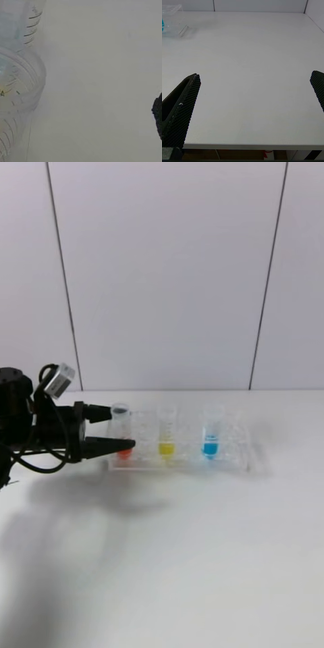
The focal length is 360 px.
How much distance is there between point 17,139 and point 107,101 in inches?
3.92

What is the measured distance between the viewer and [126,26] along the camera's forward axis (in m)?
0.443

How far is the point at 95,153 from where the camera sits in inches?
10.26

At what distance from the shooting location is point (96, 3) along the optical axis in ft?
1.554

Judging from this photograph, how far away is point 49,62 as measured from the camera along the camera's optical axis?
0.339 m

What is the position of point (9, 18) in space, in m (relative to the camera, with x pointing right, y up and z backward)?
(-0.077, 0.068, -0.384)

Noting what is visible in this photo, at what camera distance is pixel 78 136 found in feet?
0.884

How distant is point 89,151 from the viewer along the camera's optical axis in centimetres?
26.1

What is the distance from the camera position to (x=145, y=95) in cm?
34.0

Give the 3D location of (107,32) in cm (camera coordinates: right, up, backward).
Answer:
(2.6, 5.3, -41.8)

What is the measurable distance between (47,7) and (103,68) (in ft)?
0.387

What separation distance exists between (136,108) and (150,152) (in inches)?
1.98

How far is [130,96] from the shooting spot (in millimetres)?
332

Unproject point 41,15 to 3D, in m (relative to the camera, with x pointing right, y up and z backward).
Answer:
(-0.046, 0.074, -0.408)

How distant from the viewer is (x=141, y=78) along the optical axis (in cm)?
36.1
